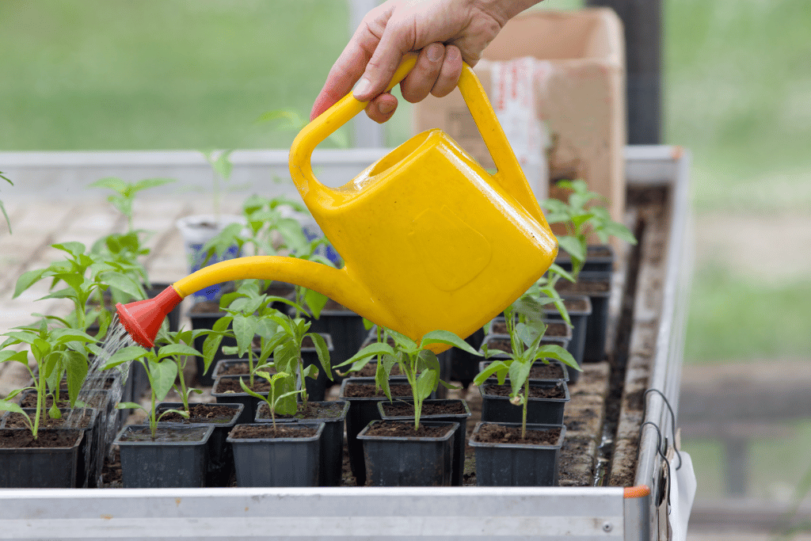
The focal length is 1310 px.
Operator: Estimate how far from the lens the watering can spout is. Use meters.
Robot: about 1.14 metres
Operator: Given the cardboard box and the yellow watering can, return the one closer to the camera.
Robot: the yellow watering can
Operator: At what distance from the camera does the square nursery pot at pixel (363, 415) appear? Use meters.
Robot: about 1.22 metres
